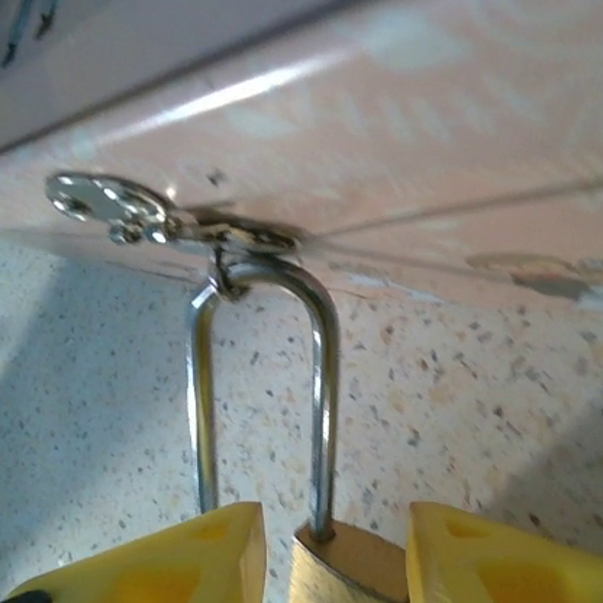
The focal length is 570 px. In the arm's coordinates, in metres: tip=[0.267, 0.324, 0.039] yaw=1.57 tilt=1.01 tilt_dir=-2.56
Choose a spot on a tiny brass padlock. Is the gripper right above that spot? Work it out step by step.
Tiny brass padlock: pixel (347, 589)
Going straight down, the gripper lands at: (434, 525)
Offset right in the image ≈ -0.005 m
Offset up in the image ≈ -0.011 m
Image right, in the arm's axes = (cos(yaw), sin(yaw)) = (cos(1.57), sin(1.57)) = (0.001, 1.000)
Image up, in the arm's axes = (-sin(yaw), cos(yaw)) = (-1.000, 0.001)
Move = offset right · image right + offset up · image up = -0.005 · (0.001, 1.000) + (-0.011) · (-1.000, 0.001) = (0.011, -0.005) m
Goal = tip + move = (0.267, 0.324) + (0.011, -0.005) = (0.278, 0.319) m
Length of the move = √(0.011² + (-0.005)²) = 0.012 m
Lined up (within 0.02 m)? 0.012 < 0.02, so yes
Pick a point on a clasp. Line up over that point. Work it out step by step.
Clasp: pixel (107, 205)
Going straight down, the gripper lands at: (434, 525)
Offset right in the image ≈ 0.004 m
Offset up in the image ≈ 0.038 m
Image right, in the arm's axes = (cos(yaw), sin(yaw)) = (cos(1.57), sin(1.57)) = (0.001, 1.000)
Image up, in the arm's axes = (-sin(yaw), cos(yaw)) = (-1.000, 0.001)
Move = offset right · image right + offset up · image up = 0.004 · (0.001, 1.000) + 0.038 · (-1.000, 0.001) = (-0.038, 0.004) m
Goal = tip + move = (0.267, 0.324) + (-0.038, 0.004) = (0.229, 0.328) m
Length of the move = √((-0.038)² + 0.004²) = 0.038 m
Already lined up (within 0.02 m)? 0.038 ≥ 0.02, so no
